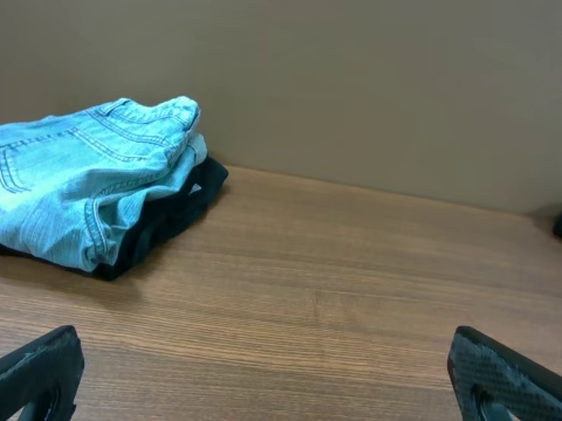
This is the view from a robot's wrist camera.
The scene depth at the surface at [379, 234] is 525 millimeters.
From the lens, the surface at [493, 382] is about 79 millimeters away.
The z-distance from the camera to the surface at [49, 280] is 330 millimeters.
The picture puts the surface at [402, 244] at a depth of 515 millimeters.
